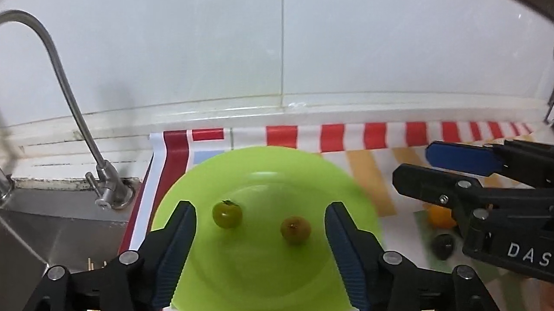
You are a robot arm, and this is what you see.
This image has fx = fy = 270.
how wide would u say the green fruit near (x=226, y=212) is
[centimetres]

About 2.8 centimetres, judging by the image.

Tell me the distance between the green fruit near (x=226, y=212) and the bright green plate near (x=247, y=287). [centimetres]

Estimated: 7.2 centimetres.

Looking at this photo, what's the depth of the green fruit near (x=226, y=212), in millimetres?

Maybe 239 millimetres.

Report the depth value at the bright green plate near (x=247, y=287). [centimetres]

About 20.2 centimetres from the camera.

